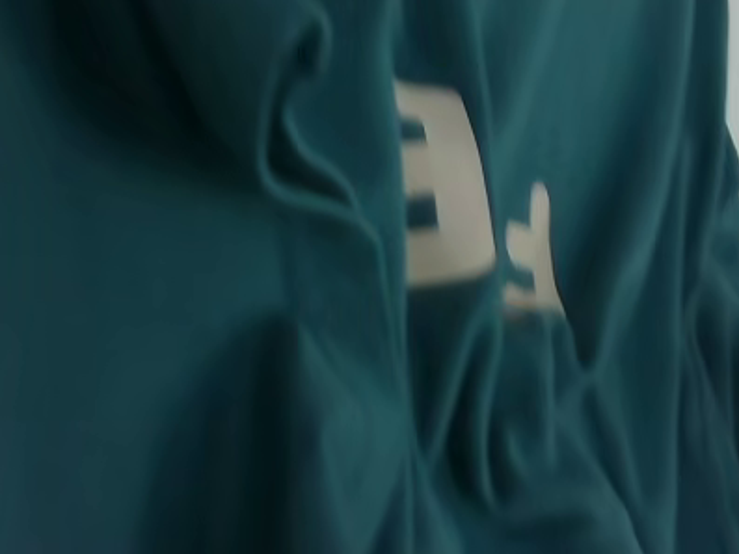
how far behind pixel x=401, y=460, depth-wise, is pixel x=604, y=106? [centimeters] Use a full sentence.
In this image, pixel x=604, y=106 is behind pixel x=401, y=460 by roughly 17.4 cm.
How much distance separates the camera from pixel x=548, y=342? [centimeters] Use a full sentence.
Pixel x=548, y=342 is at a depth of 31.1 cm.
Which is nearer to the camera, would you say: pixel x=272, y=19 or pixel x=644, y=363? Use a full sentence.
Comparing pixel x=272, y=19 and pixel x=644, y=363, the smaller distance from the camera belongs to pixel x=272, y=19.
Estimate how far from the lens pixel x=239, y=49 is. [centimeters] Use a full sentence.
The range from the camera to pixel x=239, y=49 is 19.1 cm.
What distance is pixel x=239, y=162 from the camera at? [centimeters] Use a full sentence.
The estimated depth of pixel x=239, y=162 from the camera is 21.0 cm.
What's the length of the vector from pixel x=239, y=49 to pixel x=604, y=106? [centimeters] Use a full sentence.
Measured in 3D, the distance from pixel x=239, y=49 to pixel x=604, y=106 is 24.0 cm.
